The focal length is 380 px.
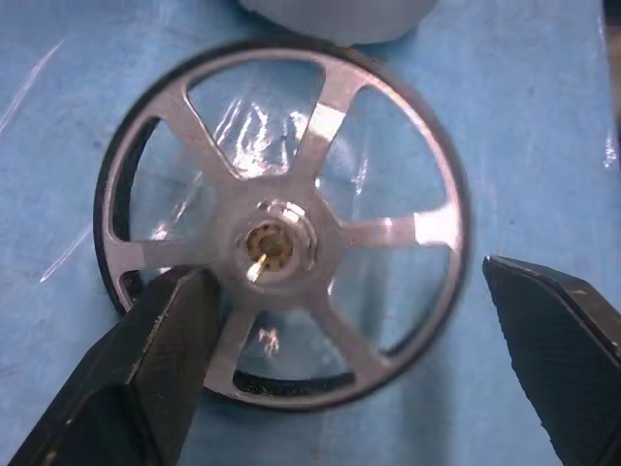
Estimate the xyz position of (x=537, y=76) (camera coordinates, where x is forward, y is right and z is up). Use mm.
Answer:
(176, 106, 75)

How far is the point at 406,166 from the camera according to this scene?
0.460ft

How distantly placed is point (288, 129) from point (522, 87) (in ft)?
0.376

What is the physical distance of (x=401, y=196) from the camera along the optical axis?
0.136 metres

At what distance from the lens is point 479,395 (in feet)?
0.386

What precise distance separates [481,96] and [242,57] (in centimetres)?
11.7

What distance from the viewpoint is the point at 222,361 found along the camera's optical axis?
3.69 inches

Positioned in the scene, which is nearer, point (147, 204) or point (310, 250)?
point (310, 250)

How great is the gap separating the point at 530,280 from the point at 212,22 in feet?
0.434

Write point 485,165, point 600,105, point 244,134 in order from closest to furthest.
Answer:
point 244,134 < point 485,165 < point 600,105

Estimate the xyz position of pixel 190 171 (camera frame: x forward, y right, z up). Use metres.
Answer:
(0.119, -0.037, 0.021)

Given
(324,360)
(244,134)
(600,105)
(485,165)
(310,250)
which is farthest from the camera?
(600,105)

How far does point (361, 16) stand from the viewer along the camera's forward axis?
138 millimetres

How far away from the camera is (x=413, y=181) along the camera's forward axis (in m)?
0.139

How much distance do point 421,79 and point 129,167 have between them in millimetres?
118

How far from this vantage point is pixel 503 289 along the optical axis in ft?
0.301

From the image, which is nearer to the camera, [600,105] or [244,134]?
[244,134]

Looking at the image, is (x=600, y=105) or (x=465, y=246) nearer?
(x=465, y=246)

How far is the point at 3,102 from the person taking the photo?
11.0 cm

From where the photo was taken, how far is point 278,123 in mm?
132

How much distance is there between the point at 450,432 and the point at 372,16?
144 mm

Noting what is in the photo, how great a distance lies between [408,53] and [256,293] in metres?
0.124

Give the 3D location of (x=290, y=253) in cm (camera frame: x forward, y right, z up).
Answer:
(8.7, -0.4, -0.4)
